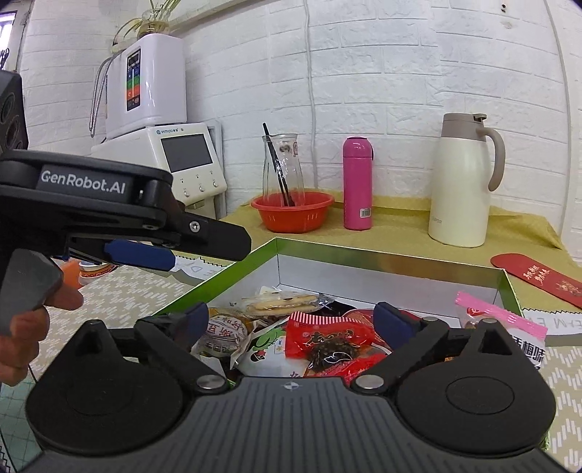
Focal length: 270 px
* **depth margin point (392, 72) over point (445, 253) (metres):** 0.070
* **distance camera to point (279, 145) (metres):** 0.544
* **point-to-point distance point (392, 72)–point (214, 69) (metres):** 0.526
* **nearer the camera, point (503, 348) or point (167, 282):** point (503, 348)
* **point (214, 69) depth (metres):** 0.700
